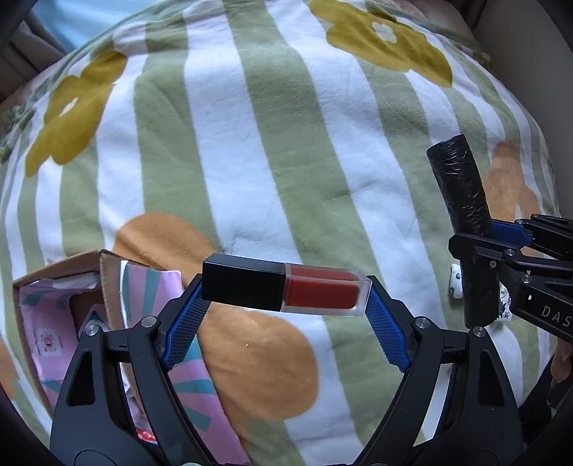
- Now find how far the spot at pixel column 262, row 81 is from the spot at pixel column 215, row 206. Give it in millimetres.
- 176 millimetres
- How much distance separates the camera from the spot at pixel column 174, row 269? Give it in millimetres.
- 217 millimetres
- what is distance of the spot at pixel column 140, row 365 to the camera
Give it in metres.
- 0.048 metres
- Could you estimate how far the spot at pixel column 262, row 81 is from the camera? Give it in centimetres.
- 24.2 centimetres
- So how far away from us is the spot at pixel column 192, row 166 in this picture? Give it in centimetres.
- 22.8 centimetres
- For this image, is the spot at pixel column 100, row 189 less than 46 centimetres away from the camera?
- Yes
